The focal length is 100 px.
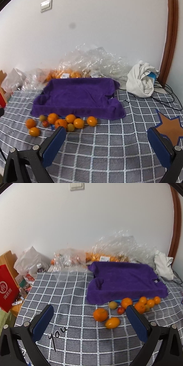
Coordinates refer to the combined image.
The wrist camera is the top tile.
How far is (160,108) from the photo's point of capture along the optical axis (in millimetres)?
323

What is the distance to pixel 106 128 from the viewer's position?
28.1 cm

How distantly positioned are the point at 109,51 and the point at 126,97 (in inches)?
12.58

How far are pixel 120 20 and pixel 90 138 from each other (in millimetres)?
603

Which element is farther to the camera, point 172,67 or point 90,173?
point 172,67

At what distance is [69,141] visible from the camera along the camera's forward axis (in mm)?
255

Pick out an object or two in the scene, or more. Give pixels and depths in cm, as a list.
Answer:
- fuzzy purple towel (79, 95): 42.6 cm
- matt woven checked bedcover (120, 149): 21.5 cm

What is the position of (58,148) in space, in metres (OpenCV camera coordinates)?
(-0.037, 0.057, 0.083)

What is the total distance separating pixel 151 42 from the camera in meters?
0.469

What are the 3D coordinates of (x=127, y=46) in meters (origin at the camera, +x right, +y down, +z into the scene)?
(0.209, -0.285, 0.516)

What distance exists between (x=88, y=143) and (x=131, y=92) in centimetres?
27.2

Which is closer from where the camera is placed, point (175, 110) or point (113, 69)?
point (175, 110)

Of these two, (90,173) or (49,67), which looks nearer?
(90,173)

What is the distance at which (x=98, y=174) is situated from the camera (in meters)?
0.167

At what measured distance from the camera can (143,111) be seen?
1.049ft

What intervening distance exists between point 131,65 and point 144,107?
305 mm

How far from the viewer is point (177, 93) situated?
404 millimetres

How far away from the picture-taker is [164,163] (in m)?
0.046
